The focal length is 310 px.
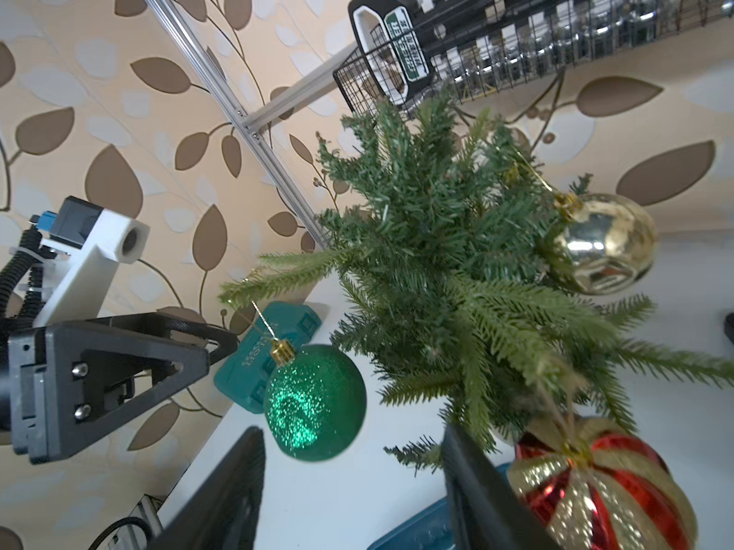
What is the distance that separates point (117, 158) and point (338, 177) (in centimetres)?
64.5

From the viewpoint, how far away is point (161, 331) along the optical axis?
0.24 meters

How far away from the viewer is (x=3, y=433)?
0.17 meters

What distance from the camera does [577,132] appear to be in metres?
0.47

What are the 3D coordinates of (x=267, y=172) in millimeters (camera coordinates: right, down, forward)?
(-287, -277, 864)

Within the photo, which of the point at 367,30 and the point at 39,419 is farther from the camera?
the point at 367,30

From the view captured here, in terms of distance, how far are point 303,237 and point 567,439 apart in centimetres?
88.1

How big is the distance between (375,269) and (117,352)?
0.592ft

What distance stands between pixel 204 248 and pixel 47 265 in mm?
579

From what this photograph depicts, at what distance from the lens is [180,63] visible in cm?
69.0

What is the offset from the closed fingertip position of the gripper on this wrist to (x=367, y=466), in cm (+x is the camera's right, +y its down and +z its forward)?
(0.5, 21.9, 37.2)

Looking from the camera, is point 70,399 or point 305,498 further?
point 305,498

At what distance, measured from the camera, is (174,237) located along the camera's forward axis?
2.268 feet

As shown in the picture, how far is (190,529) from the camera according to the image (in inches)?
2.38

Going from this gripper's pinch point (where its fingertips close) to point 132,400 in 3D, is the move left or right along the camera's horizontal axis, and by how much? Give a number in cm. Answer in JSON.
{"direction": "left", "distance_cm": 14.2}

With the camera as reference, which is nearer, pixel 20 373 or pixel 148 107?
pixel 20 373

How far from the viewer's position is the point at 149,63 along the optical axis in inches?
25.41

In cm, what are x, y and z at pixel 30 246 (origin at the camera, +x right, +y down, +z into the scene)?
(-23.3, -1.8, 19.6)

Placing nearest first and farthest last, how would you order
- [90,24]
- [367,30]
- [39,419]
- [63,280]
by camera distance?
[39,419] < [63,280] < [367,30] < [90,24]

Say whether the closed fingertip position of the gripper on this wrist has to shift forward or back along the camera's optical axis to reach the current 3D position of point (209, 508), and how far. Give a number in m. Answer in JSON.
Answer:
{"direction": "back", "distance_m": 0.030}

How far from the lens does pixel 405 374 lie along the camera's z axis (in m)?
0.25

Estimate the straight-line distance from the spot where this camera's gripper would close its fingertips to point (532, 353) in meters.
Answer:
0.09

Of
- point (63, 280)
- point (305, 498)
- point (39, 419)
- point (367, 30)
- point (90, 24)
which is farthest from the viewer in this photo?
point (90, 24)

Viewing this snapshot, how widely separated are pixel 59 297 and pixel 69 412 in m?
0.07

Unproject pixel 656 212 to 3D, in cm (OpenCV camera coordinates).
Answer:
(43.2, -8.8, 49.3)

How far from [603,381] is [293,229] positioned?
831 millimetres

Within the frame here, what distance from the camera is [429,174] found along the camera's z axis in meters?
0.21
